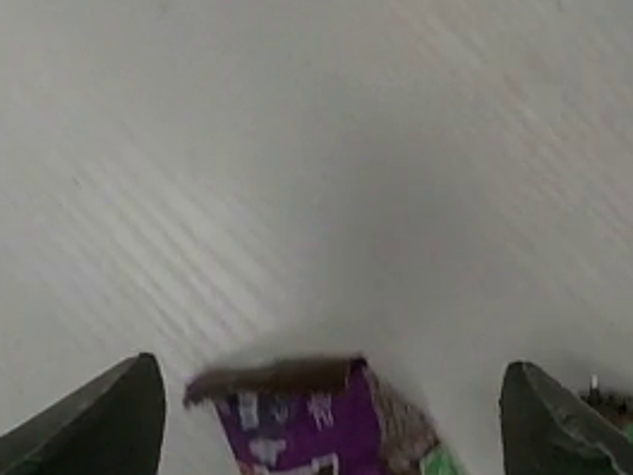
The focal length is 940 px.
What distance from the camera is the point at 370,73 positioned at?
0.774 feet

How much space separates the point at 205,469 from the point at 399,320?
6.7 cm

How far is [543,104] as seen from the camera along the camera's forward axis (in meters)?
0.232

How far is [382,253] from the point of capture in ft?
0.792

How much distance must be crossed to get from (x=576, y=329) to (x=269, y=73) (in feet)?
0.335

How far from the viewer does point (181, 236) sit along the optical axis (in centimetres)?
24.6

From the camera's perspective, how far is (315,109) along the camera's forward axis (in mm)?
239

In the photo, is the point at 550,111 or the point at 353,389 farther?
the point at 550,111

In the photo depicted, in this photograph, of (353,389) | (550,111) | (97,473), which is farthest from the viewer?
(550,111)

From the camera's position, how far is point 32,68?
245mm

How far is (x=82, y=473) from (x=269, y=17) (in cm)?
15.3

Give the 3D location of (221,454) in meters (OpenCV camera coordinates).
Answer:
(-0.025, 0.059, 0.253)

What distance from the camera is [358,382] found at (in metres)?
0.212

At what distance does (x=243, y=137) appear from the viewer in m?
0.241

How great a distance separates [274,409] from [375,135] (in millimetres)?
72

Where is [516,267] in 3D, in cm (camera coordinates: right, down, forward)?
(5.1, 0.8, 23.8)

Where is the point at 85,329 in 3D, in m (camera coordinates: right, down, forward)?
(-0.061, 0.025, 0.253)

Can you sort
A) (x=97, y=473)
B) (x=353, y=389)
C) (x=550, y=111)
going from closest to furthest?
(x=97, y=473) → (x=353, y=389) → (x=550, y=111)

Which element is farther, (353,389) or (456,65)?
(456,65)

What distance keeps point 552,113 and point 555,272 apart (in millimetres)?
40

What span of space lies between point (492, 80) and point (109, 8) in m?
0.098

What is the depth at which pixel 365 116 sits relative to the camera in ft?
0.779
